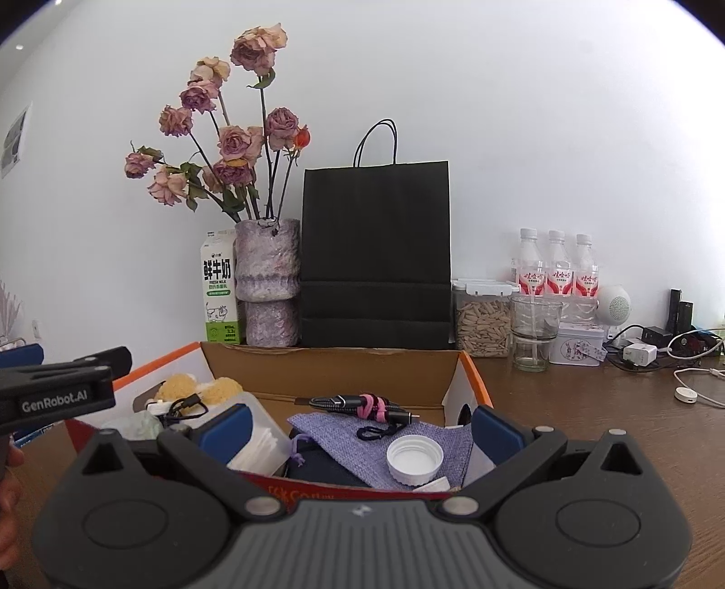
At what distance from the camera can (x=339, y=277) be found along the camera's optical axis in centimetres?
56.7

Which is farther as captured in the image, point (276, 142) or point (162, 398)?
point (276, 142)

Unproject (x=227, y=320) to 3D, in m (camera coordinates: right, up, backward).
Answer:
(-0.274, 0.014, -0.644)

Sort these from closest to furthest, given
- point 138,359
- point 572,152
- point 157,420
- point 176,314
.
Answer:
point 157,420, point 572,152, point 176,314, point 138,359

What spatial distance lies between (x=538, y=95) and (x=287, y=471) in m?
0.785

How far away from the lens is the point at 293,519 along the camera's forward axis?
51mm

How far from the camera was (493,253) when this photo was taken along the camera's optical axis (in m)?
0.613

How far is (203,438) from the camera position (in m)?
0.092

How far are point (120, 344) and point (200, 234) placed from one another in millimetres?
473

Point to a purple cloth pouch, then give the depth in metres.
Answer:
[349, 442], 0.245 metres

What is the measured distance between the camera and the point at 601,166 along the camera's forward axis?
0.521 metres

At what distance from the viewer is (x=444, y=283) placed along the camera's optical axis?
528 mm

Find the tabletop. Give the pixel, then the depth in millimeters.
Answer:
(589,431), 295 millimeters

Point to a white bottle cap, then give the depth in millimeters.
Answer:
(415, 459), 223 millimeters

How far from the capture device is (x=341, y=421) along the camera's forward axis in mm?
275

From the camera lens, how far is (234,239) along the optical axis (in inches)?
24.67

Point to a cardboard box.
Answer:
(331,369)

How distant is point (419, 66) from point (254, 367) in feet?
2.183

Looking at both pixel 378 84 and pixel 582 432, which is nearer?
pixel 582 432

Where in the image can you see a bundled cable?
(363, 404)

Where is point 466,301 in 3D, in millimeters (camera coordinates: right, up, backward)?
(169, 42, -538)

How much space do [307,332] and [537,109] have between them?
2.147ft
